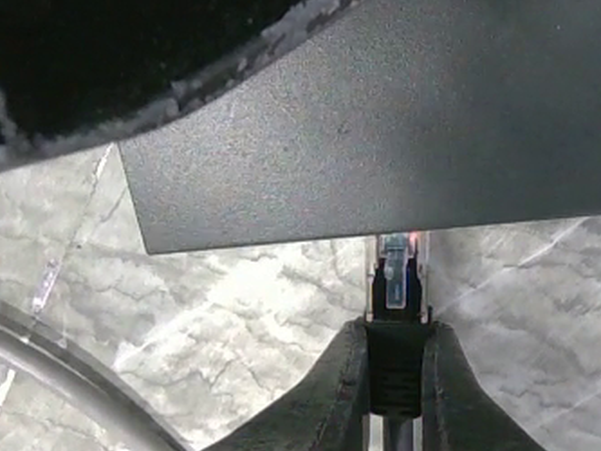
viewer distance to the surface at (313,271) - 15.2 centimetres.
the surface at (392,435) depth value - 14.2 centimetres.
distance between the surface at (296,134) and the surface at (163,193) - 2.7 centimetres.
the surface at (296,134) camera distance - 11.6 centimetres.
depth margin the surface at (471,320) over the surface at (428,71) - 3.8 centimetres.
range to the surface at (163,193) - 12.7 centimetres.
